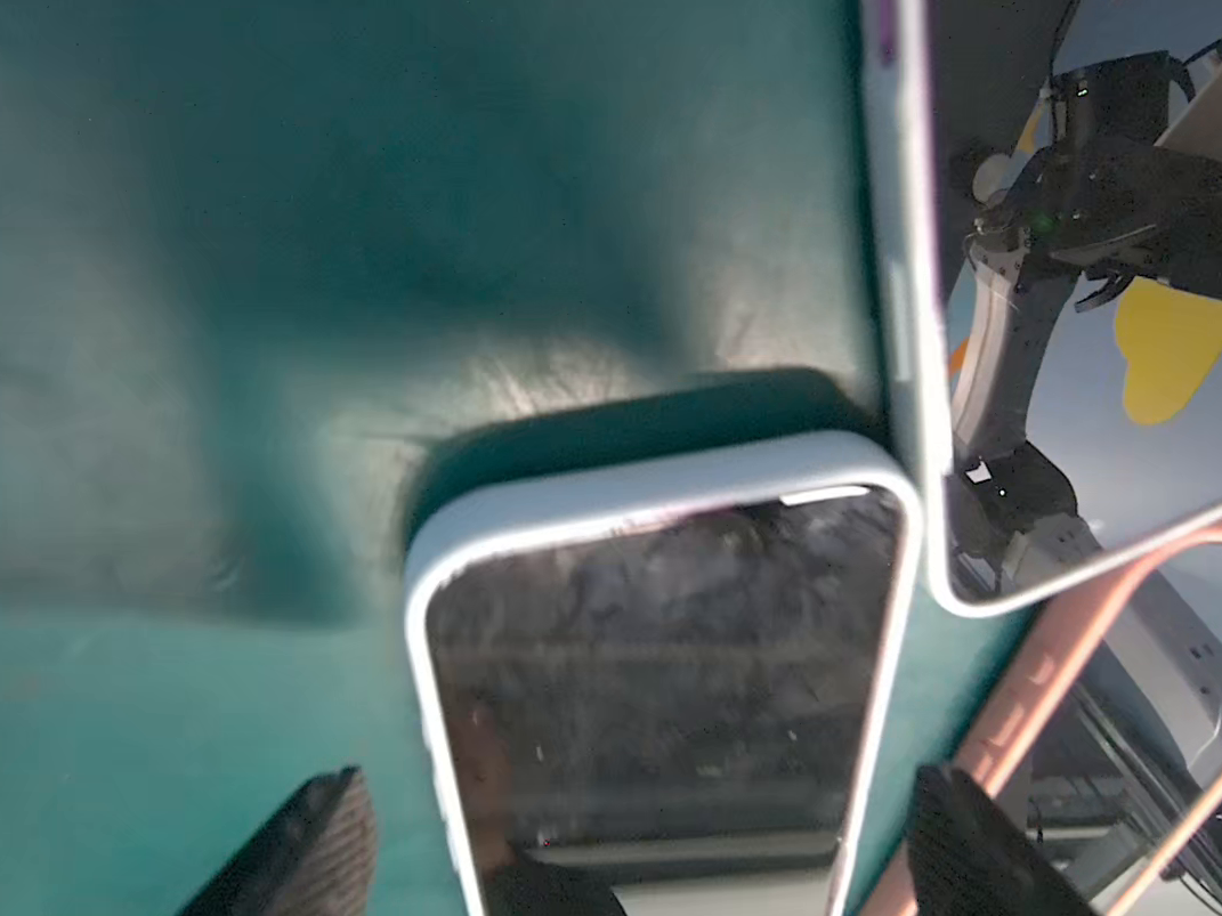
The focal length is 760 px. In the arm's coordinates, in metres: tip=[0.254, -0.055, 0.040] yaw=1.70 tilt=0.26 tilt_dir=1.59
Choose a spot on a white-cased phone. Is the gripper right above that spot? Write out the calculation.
White-cased phone: at (656, 675)
Where the gripper would land: (610, 651)
Gap right in the image ~ 0.007 m
Gap up in the image ~ -0.007 m
Image right, in the arm's axes = (cos(yaw), sin(yaw)) = (cos(1.70), sin(1.70)) = (-0.129, 0.992)
Image up, in the arm's axes = (-sin(yaw), cos(yaw)) = (-0.992, -0.129)
Move = gap right * image right + gap up * image up = 0.007 * (-0.129, 0.992) + (-0.007) * (-0.992, -0.129) = (0.006, 0.008) m
New position = tip + move = (0.254, -0.055) + (0.006, 0.008) = (0.260, -0.047) m
Length of the move = sqrt(0.006**2 + 0.008**2) = 0.010 m
Lined up (within 0.02 m)? 0.010 < 0.02, so yes
